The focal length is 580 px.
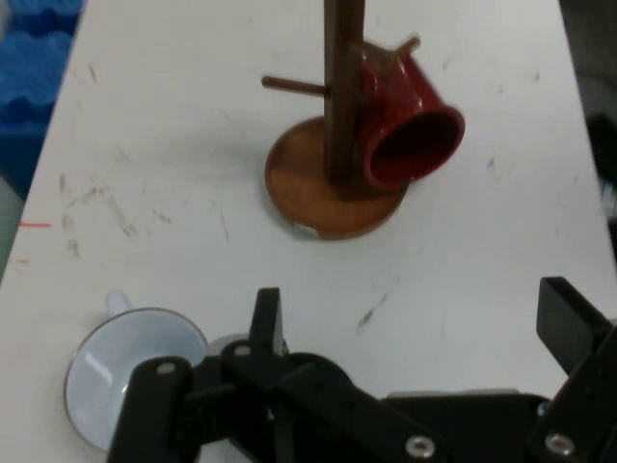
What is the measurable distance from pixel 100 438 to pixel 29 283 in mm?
205

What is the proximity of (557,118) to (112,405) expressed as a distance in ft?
1.77

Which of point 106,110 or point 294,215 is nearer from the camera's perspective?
point 294,215

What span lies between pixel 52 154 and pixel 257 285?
0.28m

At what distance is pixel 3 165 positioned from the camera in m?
0.79

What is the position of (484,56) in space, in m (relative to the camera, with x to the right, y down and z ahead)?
(0.207, -0.207, 0.696)

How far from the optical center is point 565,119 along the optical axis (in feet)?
2.14

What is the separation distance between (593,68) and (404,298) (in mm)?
1137

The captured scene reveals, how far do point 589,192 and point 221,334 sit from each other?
0.40 meters

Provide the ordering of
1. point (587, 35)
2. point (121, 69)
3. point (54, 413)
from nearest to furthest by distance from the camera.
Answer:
point (54, 413), point (121, 69), point (587, 35)

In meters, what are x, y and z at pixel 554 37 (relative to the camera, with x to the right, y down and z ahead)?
(0.295, -0.233, 0.708)

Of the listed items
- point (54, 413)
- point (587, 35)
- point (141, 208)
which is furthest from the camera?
point (587, 35)

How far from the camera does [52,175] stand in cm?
62.5

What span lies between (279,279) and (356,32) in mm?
246

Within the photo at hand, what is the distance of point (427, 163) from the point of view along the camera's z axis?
22.35 inches

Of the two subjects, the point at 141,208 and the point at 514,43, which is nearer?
the point at 141,208

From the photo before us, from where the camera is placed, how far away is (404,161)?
22.71 inches

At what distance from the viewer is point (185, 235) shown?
23.20 inches

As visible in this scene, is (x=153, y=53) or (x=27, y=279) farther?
(x=153, y=53)

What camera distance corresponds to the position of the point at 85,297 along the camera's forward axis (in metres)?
0.56

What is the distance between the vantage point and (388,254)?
1.892 ft

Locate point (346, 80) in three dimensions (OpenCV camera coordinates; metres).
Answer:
(0.030, -0.121, 0.470)

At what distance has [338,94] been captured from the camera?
0.48 m
